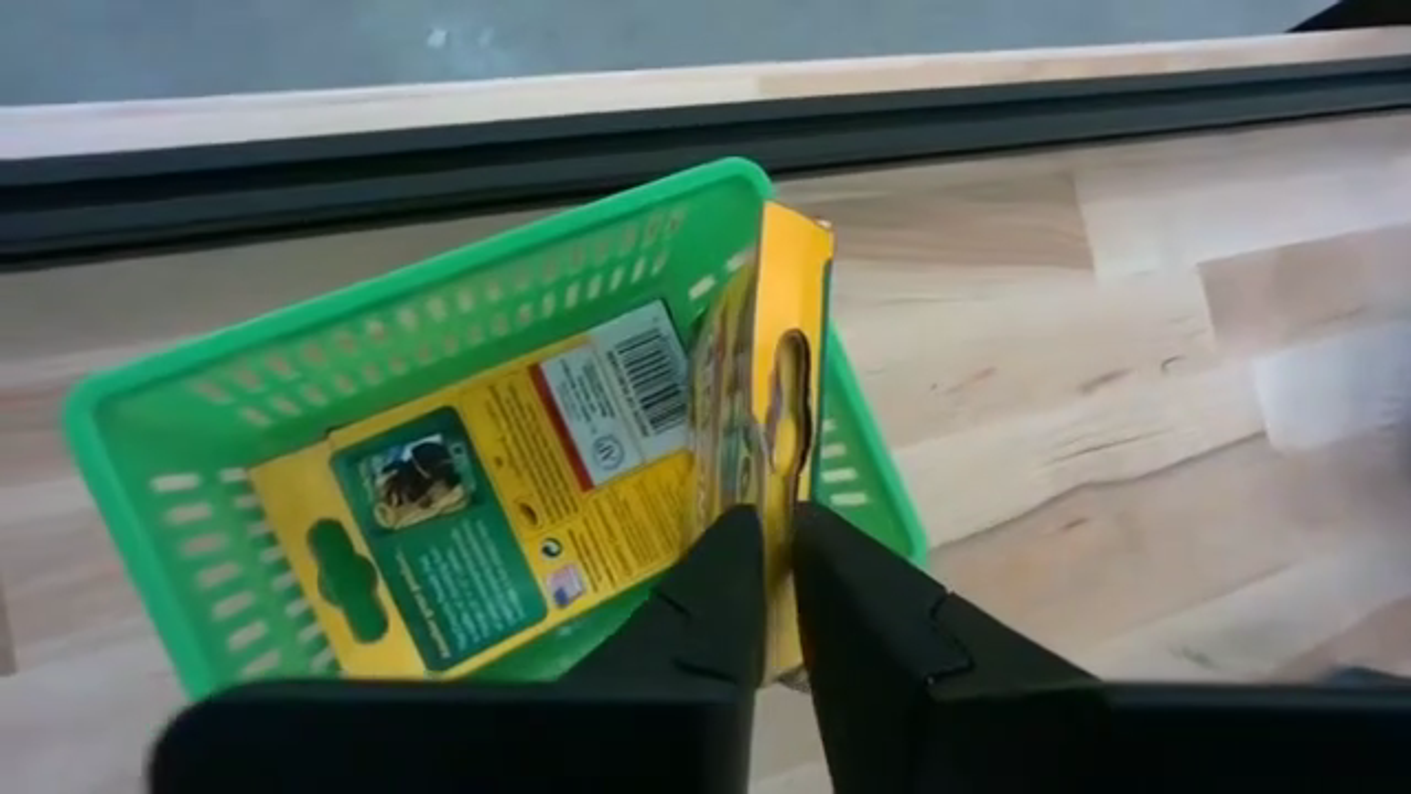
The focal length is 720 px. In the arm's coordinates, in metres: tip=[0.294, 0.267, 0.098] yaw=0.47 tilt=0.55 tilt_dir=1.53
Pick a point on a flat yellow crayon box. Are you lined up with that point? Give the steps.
Flat yellow crayon box: pixel (761, 420)
Where the gripper would land: (657, 514)
Gap right in the picture: about -0.007 m, after correcting for the viewing angle (in raw pixels, the point is right of the landing spot)
Gap up in the picture: about 0.015 m
Picture right, in the arm's axes = (cos(yaw), sin(yaw)) = (cos(0.47), sin(0.47)) = (0.892, 0.453)
Picture up, in the arm's axes = (-sin(yaw), cos(yaw)) = (-0.453, 0.892)
Move = gap right * picture right + gap up * picture up = -0.007 * (0.892, 0.453) + 0.015 * (-0.453, 0.892) = (-0.013, 0.010) m
New position = tip + move = (0.294, 0.267) + (-0.013, 0.010) = (0.281, 0.277) m
Length of the move = sqrt((-0.013)^2 + 0.010^2) = 0.016 m
Lined up (within 0.02 m)? 0.016 < 0.02, so yes
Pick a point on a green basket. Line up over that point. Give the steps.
Green basket: pixel (157, 420)
Where the gripper would land: (657, 514)
Gap right in the picture: about -0.107 m
Gap up in the picture: about 0.019 m
Picture right, in the arm's axes = (cos(yaw), sin(yaw)) = (cos(0.47), sin(0.47)) = (0.892, 0.453)
Picture up, in the arm's axes = (-sin(yaw), cos(yaw)) = (-0.453, 0.892)
Move = gap right * picture right + gap up * picture up = -0.107 * (0.892, 0.453) + 0.019 * (-0.453, 0.892) = (-0.104, -0.032) m
New position = tip + move = (0.294, 0.267) + (-0.104, -0.032) = (0.190, 0.235) m
Length of the move = sqrt((-0.104)^2 + (-0.032)^2) = 0.109 m
Lined up before the move (within 0.02 m)? 0.109 >= 0.02, so no
